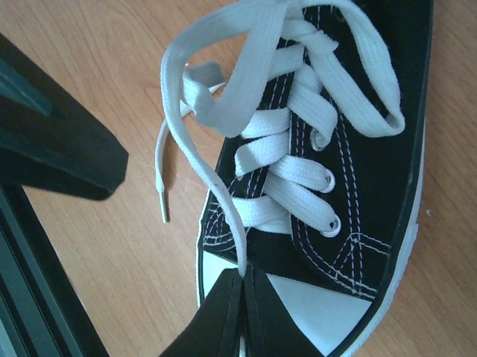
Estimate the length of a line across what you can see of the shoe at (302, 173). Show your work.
Real size ≈ 13.7 cm
Edge pixels: (157, 165), (422, 180)
Size in the image = sqrt((422 - 157)^2 + (180 - 165)^2) = 265 px
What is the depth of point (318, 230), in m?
0.108
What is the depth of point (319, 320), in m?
0.111
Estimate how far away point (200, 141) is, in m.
0.169
